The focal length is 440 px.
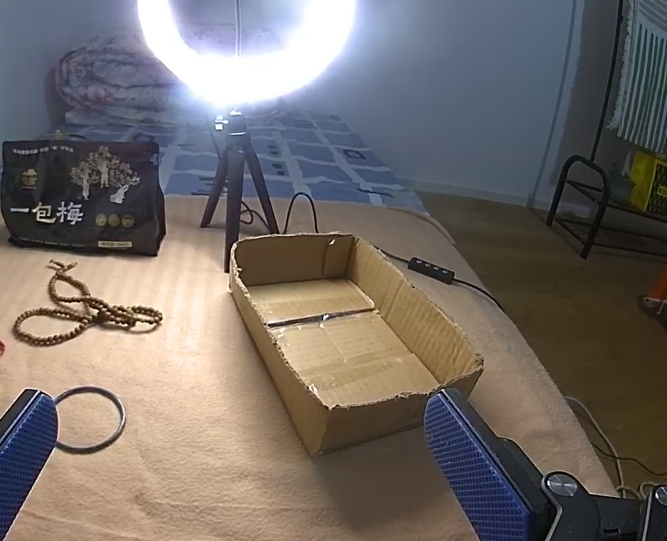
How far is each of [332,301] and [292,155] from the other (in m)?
0.673

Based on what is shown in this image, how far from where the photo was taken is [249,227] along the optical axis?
0.667m

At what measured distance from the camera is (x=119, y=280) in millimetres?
481

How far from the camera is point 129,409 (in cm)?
32.6

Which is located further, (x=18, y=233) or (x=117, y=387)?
(x=18, y=233)

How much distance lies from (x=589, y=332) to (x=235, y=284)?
1224 mm

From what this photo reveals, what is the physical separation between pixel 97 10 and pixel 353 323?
5.097 ft

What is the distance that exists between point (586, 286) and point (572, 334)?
1.292ft

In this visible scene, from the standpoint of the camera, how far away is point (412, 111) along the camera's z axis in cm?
183.3

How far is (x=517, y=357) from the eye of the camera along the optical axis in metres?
0.498

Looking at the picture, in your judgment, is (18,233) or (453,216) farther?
(453,216)

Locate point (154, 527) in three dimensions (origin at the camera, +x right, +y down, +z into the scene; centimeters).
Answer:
(-11.4, 17.9, 24.5)

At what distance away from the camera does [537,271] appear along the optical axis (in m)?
1.530

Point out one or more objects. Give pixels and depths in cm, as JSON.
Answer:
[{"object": "tan blanket", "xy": [178, 538], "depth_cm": 24.2}]

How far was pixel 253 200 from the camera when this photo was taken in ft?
2.497

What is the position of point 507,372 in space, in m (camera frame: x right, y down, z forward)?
(0.203, 0.115, 0.467)

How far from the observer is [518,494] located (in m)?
0.071

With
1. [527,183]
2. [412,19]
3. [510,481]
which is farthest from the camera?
[527,183]
